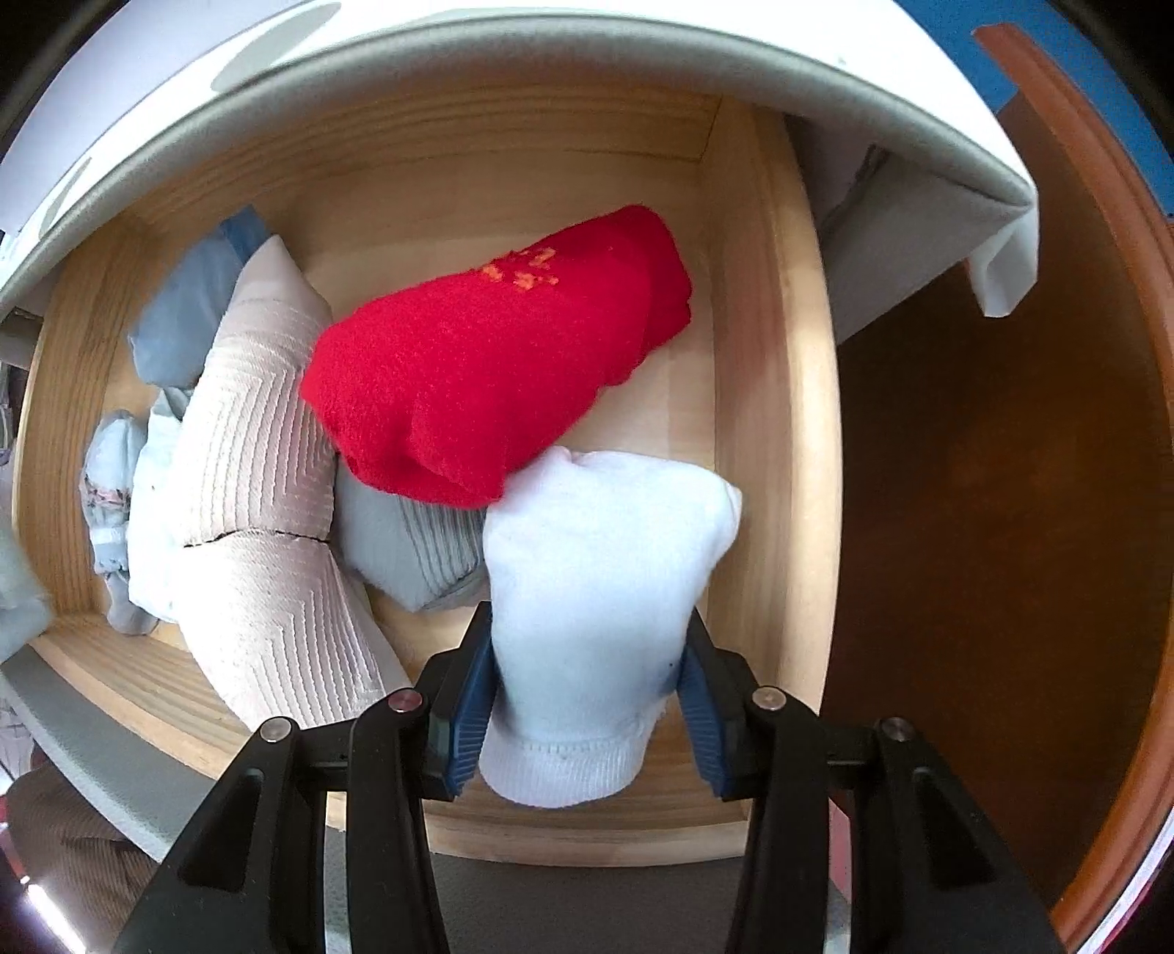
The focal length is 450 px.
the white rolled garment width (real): 4.8 cm.
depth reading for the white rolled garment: 9.6 cm.
